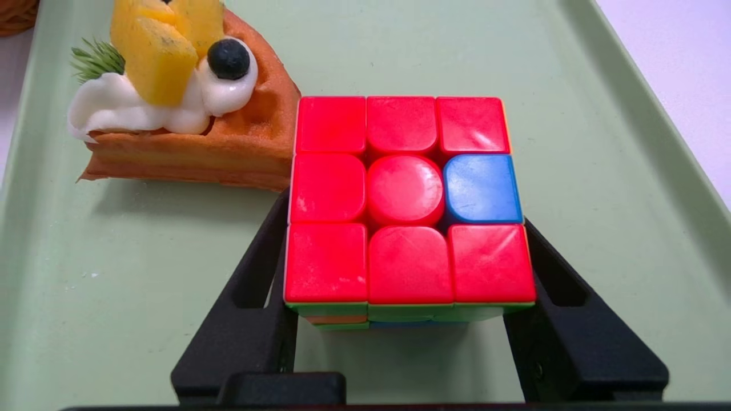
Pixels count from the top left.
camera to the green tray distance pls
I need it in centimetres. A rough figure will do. It's 14 centimeters away.
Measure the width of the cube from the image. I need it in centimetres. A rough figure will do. Around 2 centimeters, I'd say.
